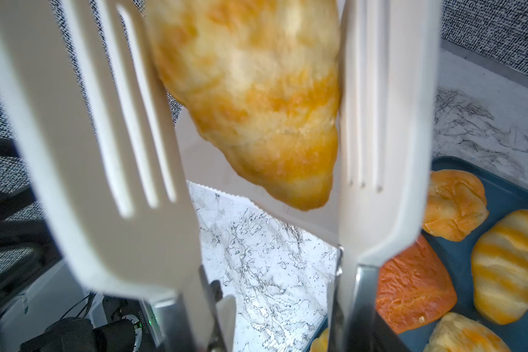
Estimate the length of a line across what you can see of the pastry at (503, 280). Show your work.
Actual size: about 12.8 cm
Edges: (493, 321), (522, 209)
Size in the image = sqrt((522 - 493)^2 + (321 - 209)^2) = 116 px
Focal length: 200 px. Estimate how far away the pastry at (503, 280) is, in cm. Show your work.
Distance from the camera = focal length * actual size / size in the image = 200 * 12.8 / 116 = 22.1 cm
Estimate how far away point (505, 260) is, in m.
0.231
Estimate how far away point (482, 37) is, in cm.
34.0
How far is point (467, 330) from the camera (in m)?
0.221
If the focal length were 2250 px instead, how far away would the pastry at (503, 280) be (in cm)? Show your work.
Distance from the camera = focal length * actual size / size in the image = 2250 * 12.8 / 116 = 248.3 cm
